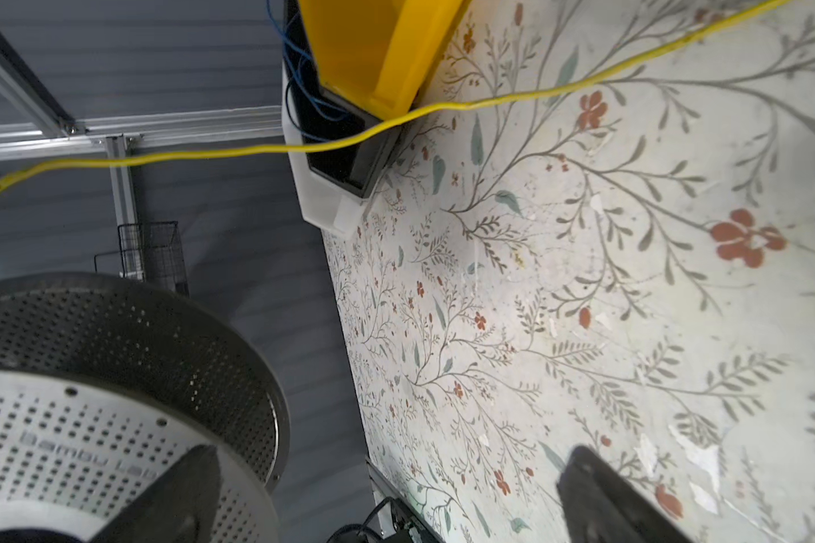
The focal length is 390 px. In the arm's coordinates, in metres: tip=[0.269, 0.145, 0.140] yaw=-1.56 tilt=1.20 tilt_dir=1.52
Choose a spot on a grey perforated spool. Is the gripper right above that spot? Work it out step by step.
Grey perforated spool: pixel (111, 330)
Spot straight below the gripper: (721, 341)
Offset right in the image ≈ -0.125 m
Offset up in the image ≈ -0.021 m (measured parallel to the ground, though from here the point appears above the landing spot)
Image right, in the arm's axes = (cos(yaw), sin(yaw)) = (cos(-1.56), sin(-1.56)) = (0.011, -1.000)
Image up, in the arm's axes = (-sin(yaw), cos(yaw)) = (1.000, 0.011)
Move = offset right · image right + offset up · image up = -0.125 · (0.011, -1.000) + (-0.021) · (1.000, 0.011) = (-0.022, 0.125) m
Target = tip + move = (0.269, 0.145) + (-0.022, 0.125) = (0.247, 0.270) m
Length of the move = √((-0.022)² + 0.125²) = 0.127 m
Lined up (within 0.02 m)? 0.127 ≥ 0.02, so no
